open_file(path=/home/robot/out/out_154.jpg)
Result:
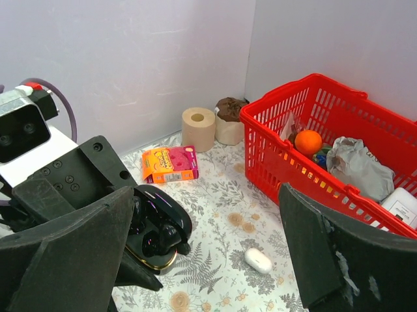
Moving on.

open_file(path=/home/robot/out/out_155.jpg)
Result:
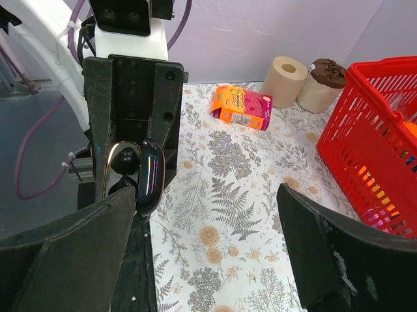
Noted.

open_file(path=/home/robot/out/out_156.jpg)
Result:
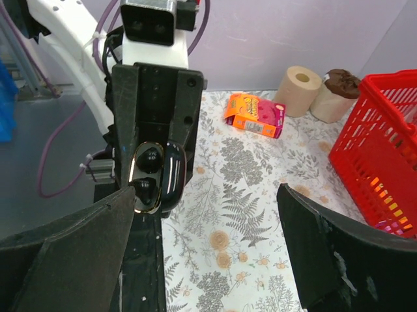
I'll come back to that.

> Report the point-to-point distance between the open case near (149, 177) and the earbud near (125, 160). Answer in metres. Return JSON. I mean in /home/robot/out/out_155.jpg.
{"value_m": 0.023}
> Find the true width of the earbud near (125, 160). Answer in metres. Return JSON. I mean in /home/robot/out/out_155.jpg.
{"value_m": 0.018}
